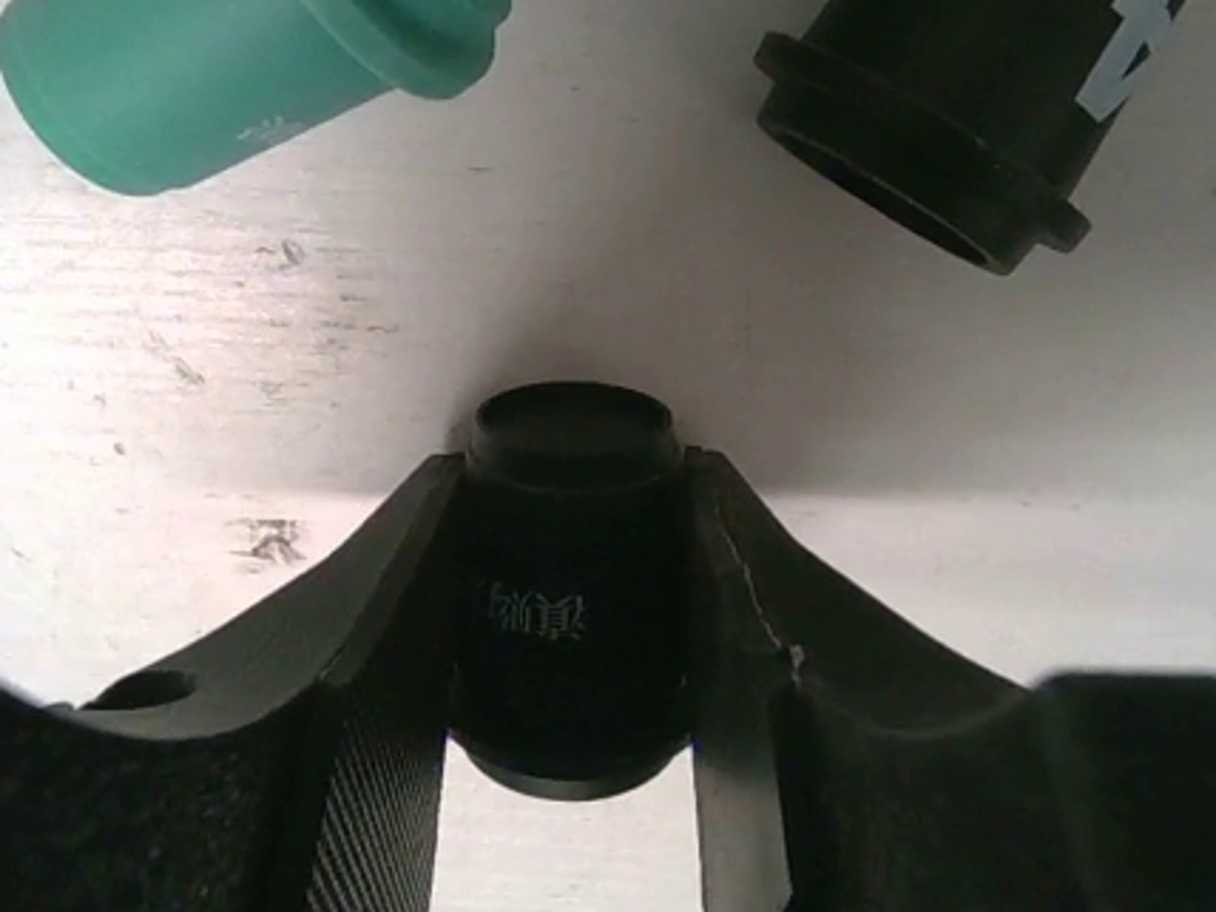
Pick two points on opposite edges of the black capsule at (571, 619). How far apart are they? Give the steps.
Real size ≈ 5.1 cm
Opposite edges: (571, 382), (571, 799)
Size in pixels = 799 - 382 = 417 px
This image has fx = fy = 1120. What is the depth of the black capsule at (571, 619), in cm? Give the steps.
Depth = focal length × real size / size in pixels = 1120 × 5.1 / 417 = 13.7 cm
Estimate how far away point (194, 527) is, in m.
0.156
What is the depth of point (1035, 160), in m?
0.100
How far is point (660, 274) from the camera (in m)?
0.139
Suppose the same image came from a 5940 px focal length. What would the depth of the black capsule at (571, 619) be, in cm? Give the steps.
Depth = focal length × real size / size in pixels = 5940 × 5.1 / 417 = 72.6 cm
